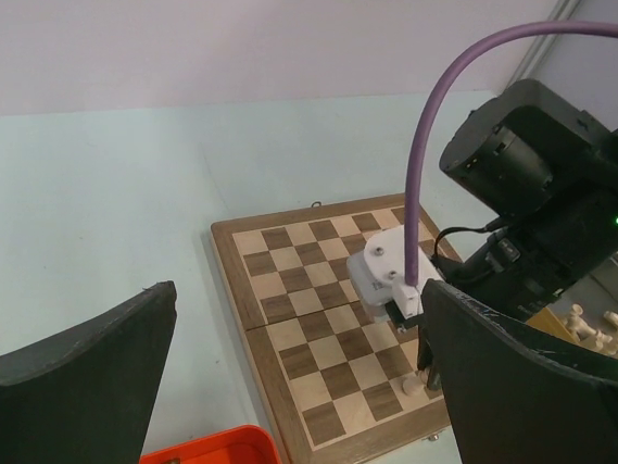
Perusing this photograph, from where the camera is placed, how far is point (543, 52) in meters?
0.882

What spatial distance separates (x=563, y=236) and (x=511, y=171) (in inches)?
2.28

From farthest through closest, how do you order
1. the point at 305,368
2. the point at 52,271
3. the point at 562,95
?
the point at 562,95
the point at 52,271
the point at 305,368

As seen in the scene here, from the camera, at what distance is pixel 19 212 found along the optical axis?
465 mm

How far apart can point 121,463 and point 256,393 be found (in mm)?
305

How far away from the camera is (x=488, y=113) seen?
0.249m

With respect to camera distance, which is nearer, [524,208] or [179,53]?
[524,208]

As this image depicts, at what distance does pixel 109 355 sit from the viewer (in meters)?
0.098

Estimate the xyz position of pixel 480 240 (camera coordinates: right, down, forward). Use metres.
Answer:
(0.243, 0.012, 0.603)

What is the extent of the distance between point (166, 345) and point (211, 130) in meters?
0.535

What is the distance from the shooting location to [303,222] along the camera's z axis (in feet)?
1.711

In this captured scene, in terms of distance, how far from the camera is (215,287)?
1.507ft

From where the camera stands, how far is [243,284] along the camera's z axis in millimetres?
443

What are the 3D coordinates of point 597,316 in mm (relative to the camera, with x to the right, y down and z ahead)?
(375, 110, 550)

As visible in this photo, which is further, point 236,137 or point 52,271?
point 236,137

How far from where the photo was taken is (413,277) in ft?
0.767

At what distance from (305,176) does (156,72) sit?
0.259m

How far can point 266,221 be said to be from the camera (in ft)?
1.672

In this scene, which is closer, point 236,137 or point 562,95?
point 236,137

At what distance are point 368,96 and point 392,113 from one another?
0.059 meters

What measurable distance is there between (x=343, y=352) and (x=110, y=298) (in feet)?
0.788

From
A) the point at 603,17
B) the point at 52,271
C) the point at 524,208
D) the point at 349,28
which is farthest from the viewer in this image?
the point at 603,17

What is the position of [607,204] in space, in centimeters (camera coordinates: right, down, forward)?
(17.3, -1.6, 24.6)
